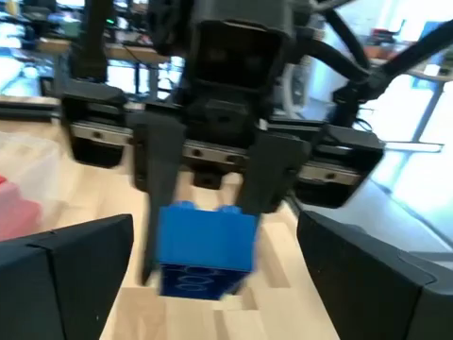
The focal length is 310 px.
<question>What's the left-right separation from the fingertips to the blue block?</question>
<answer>Left 3 mm</answer>
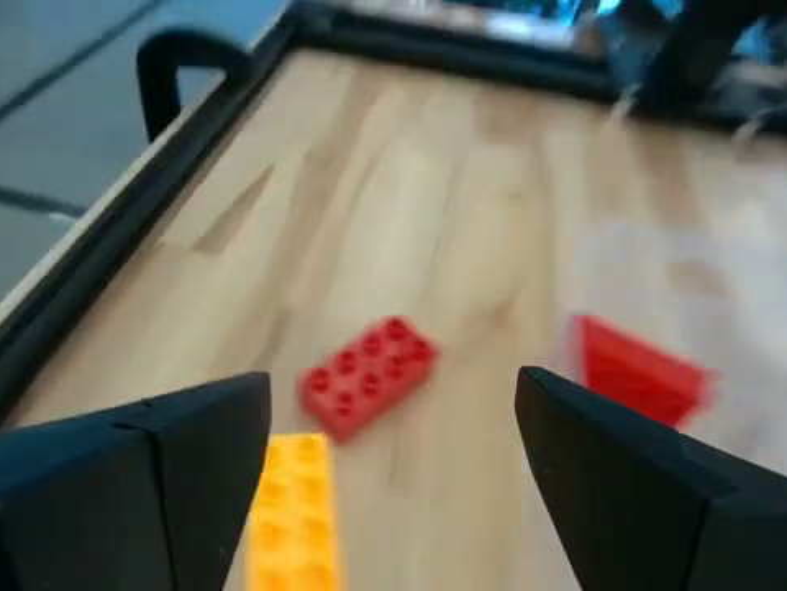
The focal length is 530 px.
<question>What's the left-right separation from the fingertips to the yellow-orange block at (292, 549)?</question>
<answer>Left 28 mm</answer>
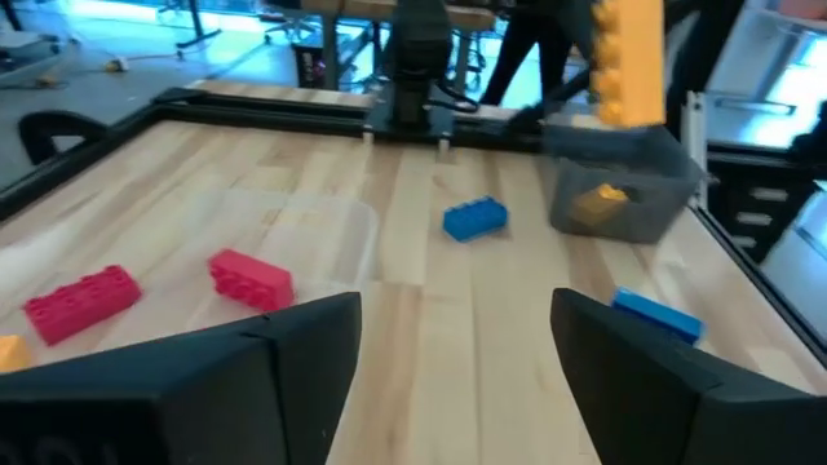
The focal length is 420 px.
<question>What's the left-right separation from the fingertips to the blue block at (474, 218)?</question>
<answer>Right 47 mm</answer>
